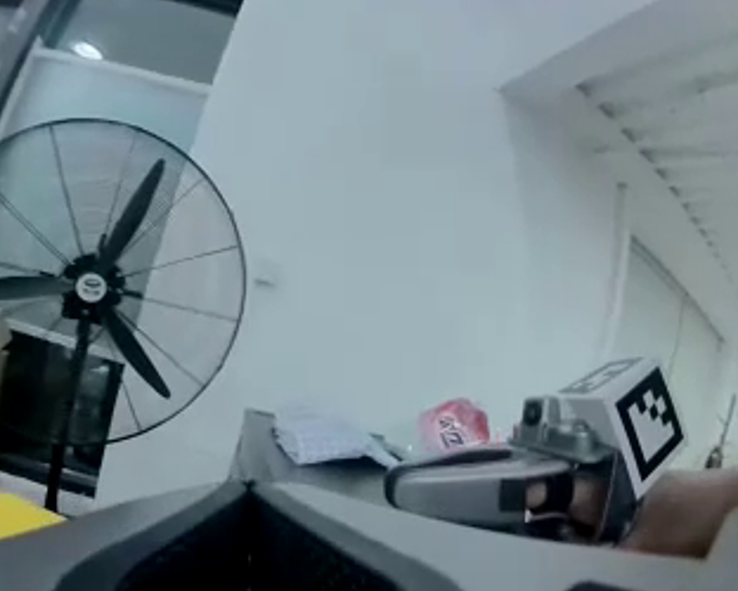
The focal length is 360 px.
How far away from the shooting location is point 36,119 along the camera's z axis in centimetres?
96.4

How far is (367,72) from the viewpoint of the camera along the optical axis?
129.2cm

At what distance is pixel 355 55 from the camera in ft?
4.161

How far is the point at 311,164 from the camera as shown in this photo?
3.922ft

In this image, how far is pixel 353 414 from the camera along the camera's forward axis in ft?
4.276

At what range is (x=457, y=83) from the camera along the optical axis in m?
1.498

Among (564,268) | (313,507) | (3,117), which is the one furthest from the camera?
(564,268)

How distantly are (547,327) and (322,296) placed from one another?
1195 mm

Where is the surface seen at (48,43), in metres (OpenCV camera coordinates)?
(-1.313, -1.209, 0.981)

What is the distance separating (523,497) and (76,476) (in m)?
1.753

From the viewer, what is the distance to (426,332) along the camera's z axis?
56.72 inches

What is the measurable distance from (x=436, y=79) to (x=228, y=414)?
155.3 centimetres

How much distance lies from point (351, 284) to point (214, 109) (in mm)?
760

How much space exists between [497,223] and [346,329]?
2.741 ft

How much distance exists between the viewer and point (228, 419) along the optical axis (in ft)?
3.568

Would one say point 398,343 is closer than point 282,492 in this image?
No

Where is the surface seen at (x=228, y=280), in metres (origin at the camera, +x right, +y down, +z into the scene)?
(-0.358, -0.043, 0.874)

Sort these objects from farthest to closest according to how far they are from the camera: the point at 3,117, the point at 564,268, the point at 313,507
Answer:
1. the point at 564,268
2. the point at 3,117
3. the point at 313,507

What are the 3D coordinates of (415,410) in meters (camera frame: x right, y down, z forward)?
(0.195, 0.448, 1.432)

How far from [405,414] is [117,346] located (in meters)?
1.089

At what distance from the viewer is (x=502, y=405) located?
1.675 meters

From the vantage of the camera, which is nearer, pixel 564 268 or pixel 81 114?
pixel 81 114
